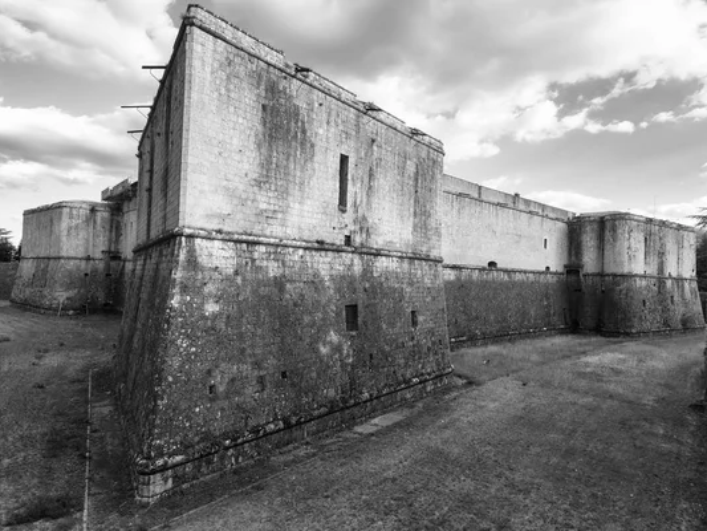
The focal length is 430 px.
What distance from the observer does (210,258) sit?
8539 mm

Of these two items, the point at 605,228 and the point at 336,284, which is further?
the point at 605,228

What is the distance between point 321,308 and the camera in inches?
428

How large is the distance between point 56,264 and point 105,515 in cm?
2455

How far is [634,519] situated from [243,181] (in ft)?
31.0

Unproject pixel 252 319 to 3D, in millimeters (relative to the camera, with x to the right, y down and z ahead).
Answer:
(-2161, 1151, 9118)

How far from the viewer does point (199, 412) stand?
25.7ft

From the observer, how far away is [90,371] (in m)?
14.3

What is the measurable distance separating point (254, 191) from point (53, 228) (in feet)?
79.4

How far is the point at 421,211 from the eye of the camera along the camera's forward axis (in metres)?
15.3

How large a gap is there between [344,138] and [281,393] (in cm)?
702

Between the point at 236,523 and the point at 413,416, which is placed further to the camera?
the point at 413,416

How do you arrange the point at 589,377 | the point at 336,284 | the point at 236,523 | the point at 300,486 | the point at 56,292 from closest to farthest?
the point at 236,523 → the point at 300,486 → the point at 336,284 → the point at 589,377 → the point at 56,292

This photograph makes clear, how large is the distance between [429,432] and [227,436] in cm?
514

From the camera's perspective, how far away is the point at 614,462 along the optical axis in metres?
9.10

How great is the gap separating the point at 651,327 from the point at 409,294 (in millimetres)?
22794

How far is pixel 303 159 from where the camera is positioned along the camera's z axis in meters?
10.7

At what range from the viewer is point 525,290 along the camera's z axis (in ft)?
82.3

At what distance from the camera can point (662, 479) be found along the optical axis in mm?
8356

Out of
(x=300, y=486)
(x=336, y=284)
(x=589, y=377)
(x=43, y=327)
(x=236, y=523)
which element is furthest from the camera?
(x=43, y=327)

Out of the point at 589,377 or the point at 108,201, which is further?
the point at 108,201

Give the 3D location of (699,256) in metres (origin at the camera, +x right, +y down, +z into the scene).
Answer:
(33.68, -0.84, 41.87)

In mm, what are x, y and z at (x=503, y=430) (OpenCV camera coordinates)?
(3796, 4184, 10847)
